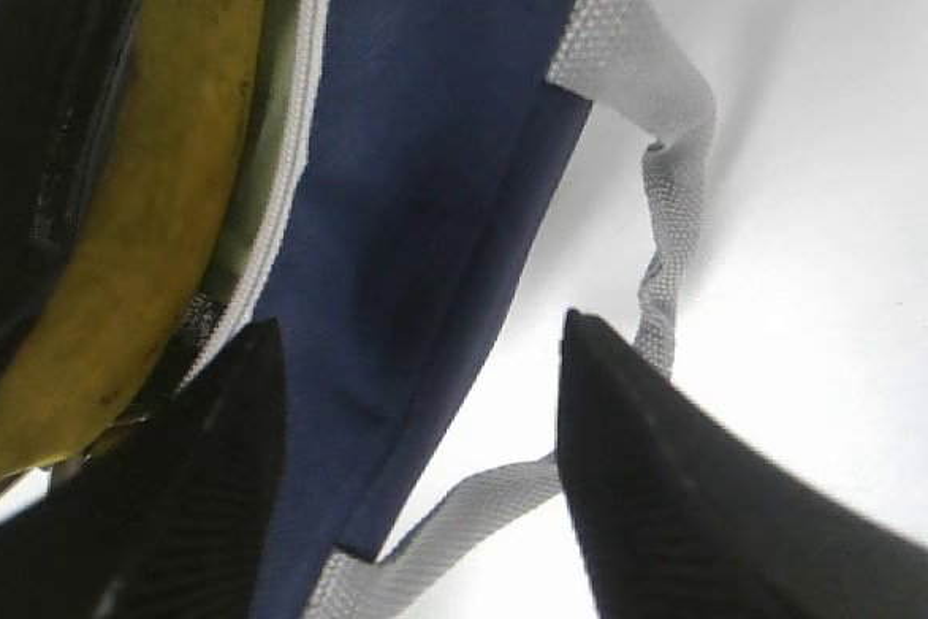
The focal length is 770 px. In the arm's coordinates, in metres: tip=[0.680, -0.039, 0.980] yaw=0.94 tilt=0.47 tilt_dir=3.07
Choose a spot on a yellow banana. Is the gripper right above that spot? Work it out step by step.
Yellow banana: pixel (78, 369)
Where the gripper would land: (538, 257)
Offset right in the picture ~ -0.121 m
Offset up in the picture ~ -0.023 m
Picture right, in the arm's axes = (cos(yaw), sin(yaw)) = (cos(0.94), sin(0.94)) = (0.590, 0.808)
Picture up, in the arm's axes = (-sin(yaw), cos(yaw)) = (-0.808, 0.590)
Move = offset right * picture right + offset up * picture up = -0.121 * (0.590, 0.808) + (-0.023) * (-0.808, 0.590) = (-0.053, -0.111) m
Target = tip + move = (0.680, -0.039) + (-0.053, -0.111) = (0.627, -0.150) m
Distance to move = sqrt((-0.053)**2 + (-0.111)**2) = 0.123 m
Lined up (within 0.02 m)? 0.123 >= 0.02, so no
